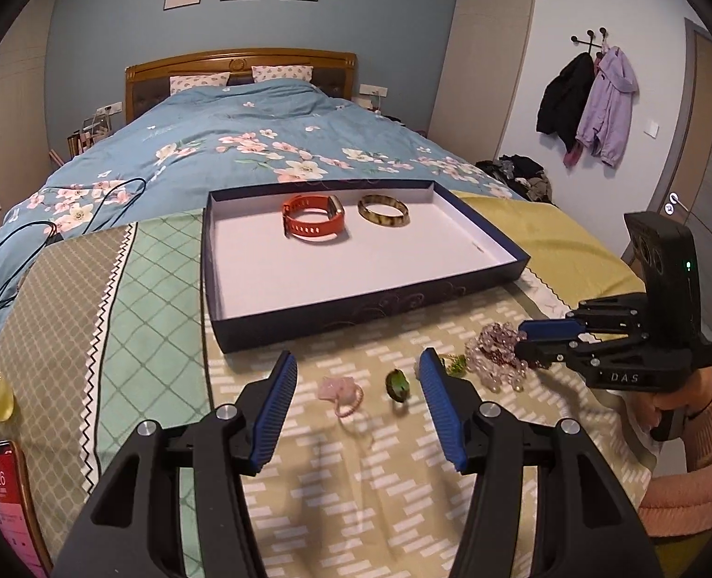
If you measured straight from pixel x=529, y=183 to pixel x=179, y=346 with a ruler, what would you get in metres? Just the number. -> 1.85
How far into the scene is pixel x=371, y=259, counting from the camera in metres? Just the number. -> 0.27
how far between pixel x=562, y=125 and pixel x=371, y=259
Give it in metres. Just the number. -> 1.66
Which would the camera see as farther away: pixel x=453, y=447 or pixel x=179, y=346? -> pixel x=179, y=346
Figure out whether pixel x=529, y=183 or pixel x=454, y=289 is nearer the camera. -> pixel x=454, y=289
Which is closer to where the photo was taken from, pixel x=203, y=405 or pixel x=562, y=125? -> pixel x=203, y=405
What is the Euclidean distance between pixel x=203, y=405 and pixel x=453, y=447 in metres? Just the number. -> 0.14
